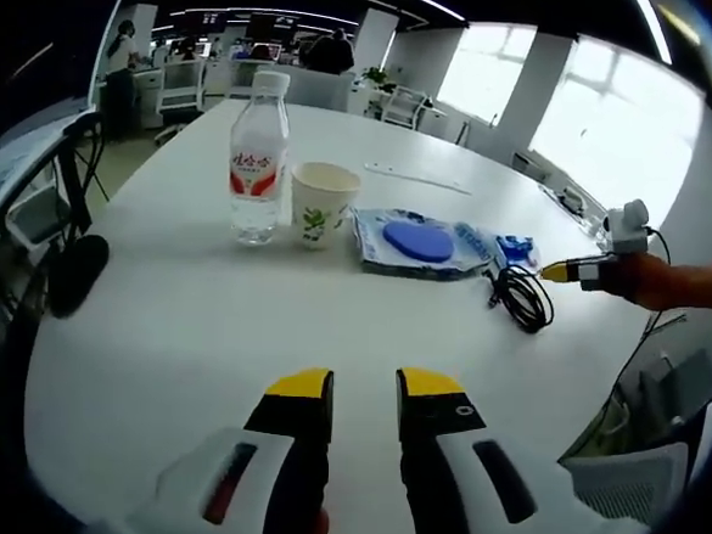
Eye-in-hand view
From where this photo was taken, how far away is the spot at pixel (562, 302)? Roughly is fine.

14 inches

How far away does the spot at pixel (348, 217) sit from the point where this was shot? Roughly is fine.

14 inches

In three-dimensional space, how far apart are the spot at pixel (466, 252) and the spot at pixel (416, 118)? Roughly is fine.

129 inches

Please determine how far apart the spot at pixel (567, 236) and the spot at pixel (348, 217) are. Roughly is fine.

33 inches

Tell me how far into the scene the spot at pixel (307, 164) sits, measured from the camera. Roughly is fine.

10 inches

